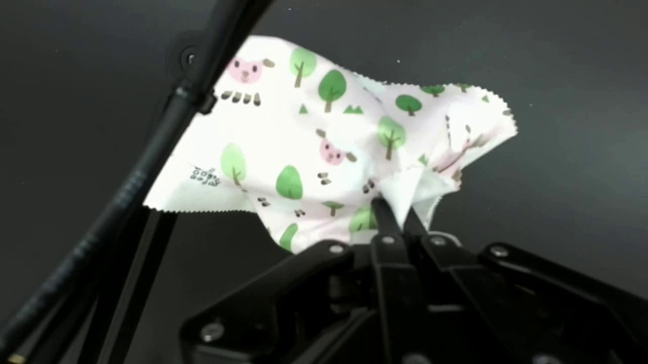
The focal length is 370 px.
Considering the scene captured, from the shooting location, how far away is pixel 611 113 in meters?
0.39

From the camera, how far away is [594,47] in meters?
0.38

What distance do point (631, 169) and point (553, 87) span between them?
127mm

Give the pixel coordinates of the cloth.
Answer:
(314, 136)

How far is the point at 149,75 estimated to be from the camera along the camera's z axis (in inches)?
15.26

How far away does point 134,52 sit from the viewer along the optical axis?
0.38 metres

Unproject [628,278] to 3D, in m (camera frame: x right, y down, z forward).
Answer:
(0.342, 0.107, 0.421)

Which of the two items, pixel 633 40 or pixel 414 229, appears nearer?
pixel 414 229

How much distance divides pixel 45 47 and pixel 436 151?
1.370 ft

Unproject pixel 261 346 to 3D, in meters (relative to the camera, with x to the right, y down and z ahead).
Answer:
(-0.015, 0.038, 0.087)

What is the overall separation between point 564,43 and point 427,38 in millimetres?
141

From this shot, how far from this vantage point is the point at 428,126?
182 millimetres

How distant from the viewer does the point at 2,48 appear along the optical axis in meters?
0.38

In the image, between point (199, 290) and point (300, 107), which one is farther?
point (199, 290)

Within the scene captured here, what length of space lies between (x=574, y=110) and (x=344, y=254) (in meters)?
0.39

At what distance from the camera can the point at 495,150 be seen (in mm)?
400

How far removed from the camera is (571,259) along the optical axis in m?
0.42

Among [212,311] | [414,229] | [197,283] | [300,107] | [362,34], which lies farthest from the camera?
[197,283]
